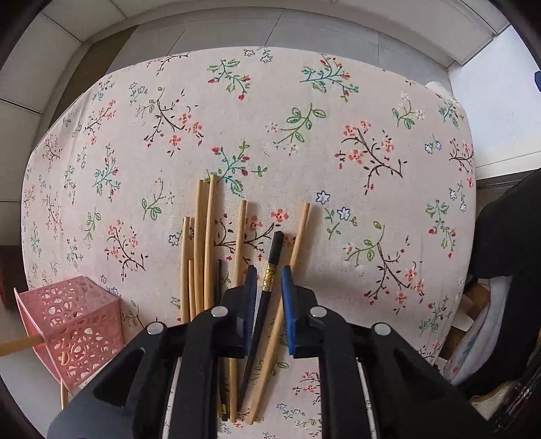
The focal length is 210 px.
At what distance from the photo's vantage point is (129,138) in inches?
5.87

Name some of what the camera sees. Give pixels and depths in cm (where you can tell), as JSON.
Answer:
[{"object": "black chopstick", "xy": [272, 260], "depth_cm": 14.0}, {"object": "floral tablecloth", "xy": [304, 142], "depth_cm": 13.9}, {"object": "pink perforated basket", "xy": [72, 324]}]

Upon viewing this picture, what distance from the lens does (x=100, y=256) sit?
15.5cm

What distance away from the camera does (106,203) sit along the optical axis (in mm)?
153

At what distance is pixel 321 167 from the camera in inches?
5.48

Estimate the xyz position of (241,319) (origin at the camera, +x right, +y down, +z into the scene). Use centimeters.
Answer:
(-1.1, 3.9, 7.5)

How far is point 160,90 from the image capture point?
0.15 metres

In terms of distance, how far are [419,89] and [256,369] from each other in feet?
0.98

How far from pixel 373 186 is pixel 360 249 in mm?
46

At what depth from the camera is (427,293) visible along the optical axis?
0.441 feet

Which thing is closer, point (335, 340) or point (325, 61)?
point (335, 340)

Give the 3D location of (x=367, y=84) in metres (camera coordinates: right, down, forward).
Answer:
(0.082, -0.116, 0.134)

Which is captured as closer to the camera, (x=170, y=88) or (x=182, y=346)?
(x=182, y=346)

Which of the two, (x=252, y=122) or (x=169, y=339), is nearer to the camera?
(x=169, y=339)

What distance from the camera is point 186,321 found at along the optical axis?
5.67 inches

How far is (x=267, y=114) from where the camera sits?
0.14 metres

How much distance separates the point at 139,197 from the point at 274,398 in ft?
0.73

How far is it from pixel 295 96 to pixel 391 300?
0.578 ft
